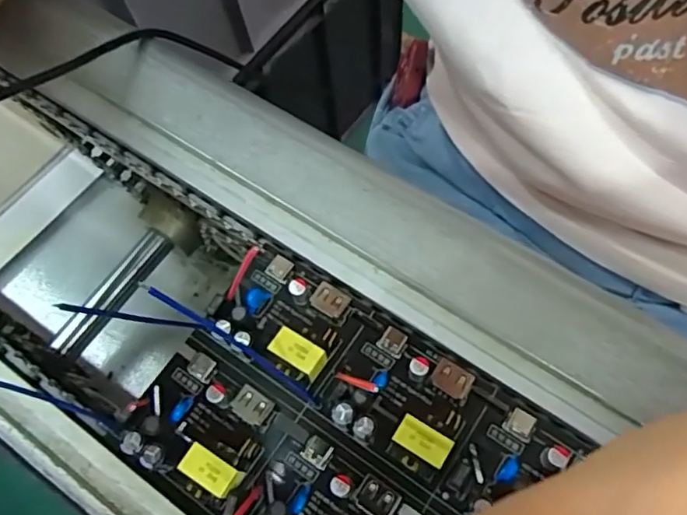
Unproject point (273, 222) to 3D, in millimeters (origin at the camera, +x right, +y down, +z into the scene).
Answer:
(-27, -14, 233)

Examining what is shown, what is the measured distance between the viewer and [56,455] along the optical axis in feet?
0.66

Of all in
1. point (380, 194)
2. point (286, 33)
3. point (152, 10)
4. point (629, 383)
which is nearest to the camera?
point (629, 383)

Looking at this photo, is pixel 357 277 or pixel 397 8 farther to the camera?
pixel 397 8

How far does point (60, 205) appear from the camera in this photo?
359mm

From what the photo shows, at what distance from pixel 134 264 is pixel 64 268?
0.07 m

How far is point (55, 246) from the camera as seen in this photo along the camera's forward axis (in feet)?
1.17

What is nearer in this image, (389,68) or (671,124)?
(671,124)

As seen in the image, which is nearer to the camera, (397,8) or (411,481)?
(411,481)

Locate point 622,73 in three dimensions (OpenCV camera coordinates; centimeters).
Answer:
(11.2, -7.4, 23.8)

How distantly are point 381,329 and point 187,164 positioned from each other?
10.6 cm

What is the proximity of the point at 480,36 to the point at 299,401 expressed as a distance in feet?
0.54

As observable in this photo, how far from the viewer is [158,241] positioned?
319mm

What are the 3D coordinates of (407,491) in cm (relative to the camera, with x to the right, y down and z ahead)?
(2.1, 7.8, 19.6)

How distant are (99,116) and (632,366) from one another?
0.773ft

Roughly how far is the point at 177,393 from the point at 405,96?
29.7cm

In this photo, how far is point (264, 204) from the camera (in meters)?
0.24

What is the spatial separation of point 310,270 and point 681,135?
6.17 inches

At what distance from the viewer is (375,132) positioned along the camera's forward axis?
482 millimetres

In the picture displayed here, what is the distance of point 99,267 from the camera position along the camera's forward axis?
0.36 meters

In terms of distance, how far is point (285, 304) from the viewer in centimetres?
22.6

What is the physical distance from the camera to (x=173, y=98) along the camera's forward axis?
255mm

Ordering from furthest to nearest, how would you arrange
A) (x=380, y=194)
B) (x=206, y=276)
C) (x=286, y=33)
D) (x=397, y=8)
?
(x=397, y=8) > (x=286, y=33) > (x=206, y=276) > (x=380, y=194)
